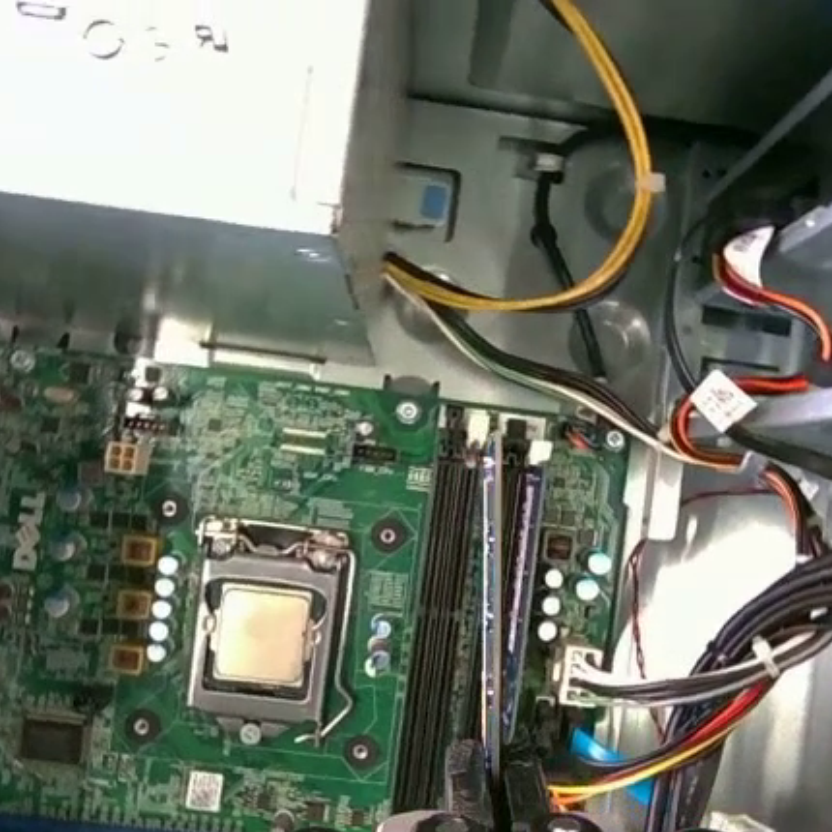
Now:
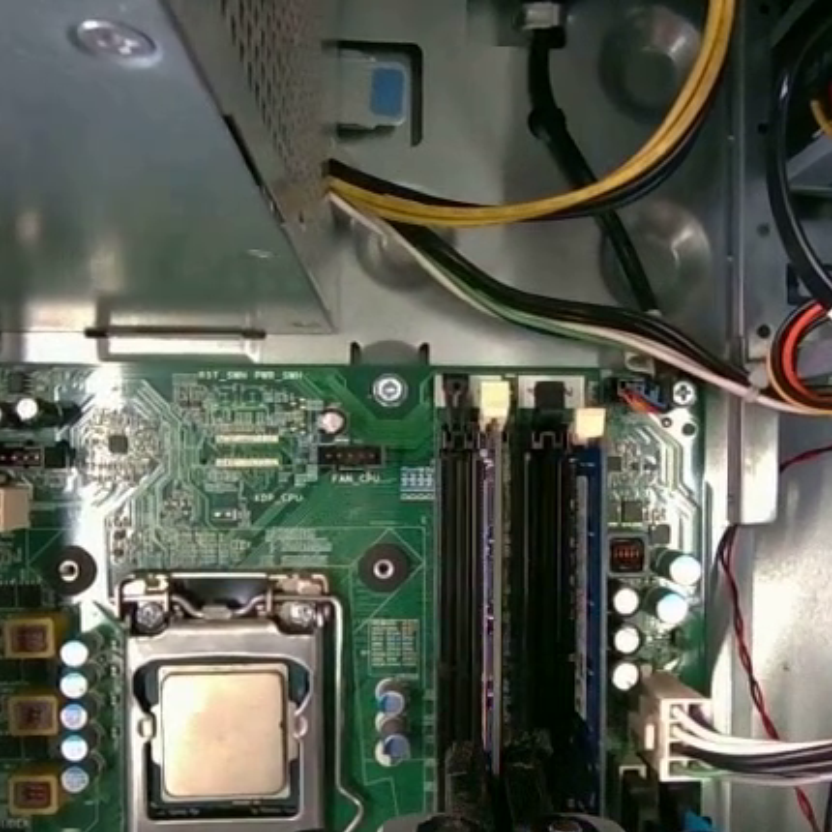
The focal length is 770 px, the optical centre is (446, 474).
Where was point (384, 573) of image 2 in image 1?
[387, 539]
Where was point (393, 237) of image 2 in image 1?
[425, 308]
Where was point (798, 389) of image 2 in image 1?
[687, 446]
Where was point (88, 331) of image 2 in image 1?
[202, 344]
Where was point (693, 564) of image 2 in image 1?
[605, 559]
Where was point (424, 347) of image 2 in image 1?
[436, 384]
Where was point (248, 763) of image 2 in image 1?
[276, 658]
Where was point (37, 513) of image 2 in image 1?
[153, 465]
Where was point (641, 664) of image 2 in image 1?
[561, 626]
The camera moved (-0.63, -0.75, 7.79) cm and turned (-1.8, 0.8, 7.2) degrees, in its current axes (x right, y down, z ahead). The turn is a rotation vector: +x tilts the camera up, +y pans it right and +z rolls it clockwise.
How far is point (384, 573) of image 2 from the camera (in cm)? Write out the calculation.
In image 1: (387, 539)
Lens distortion: small
Without the rotation = (387, 539) rotated by (1.8, -0.8, -7.2) degrees = (383, 522)
Disparity in y = 522 - 573 = -51 px
Pixels from centre = 522 - 474 = 48 px
Depth = (focal length * move down - pixels from centre * move ahead) / disparity = (770 * (-0.75) - 48 * 7.79) / (-51) = (-577.5 - 373.92) / (-51) = -951.42 / (-51) = 18.7 cm
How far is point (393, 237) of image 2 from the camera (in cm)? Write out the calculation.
In image 1: (425, 308)
Lens distortion: small
Without the rotation = (425, 308) rotated by (1.8, -0.8, -7.2) degrees = (392, 287)
Disparity in y = 287 - 237 = 50 px
Pixels from centre = 287 - 474 = -187 px
Depth = (focal length * move down - pixels from centre * move ahead) / disparity = (770 * (-0.75) - (-187) * 7.79) / 50 = (-577.5 - (-1456.73)) / 50 = 879.23 / 50 = 17.6 cm
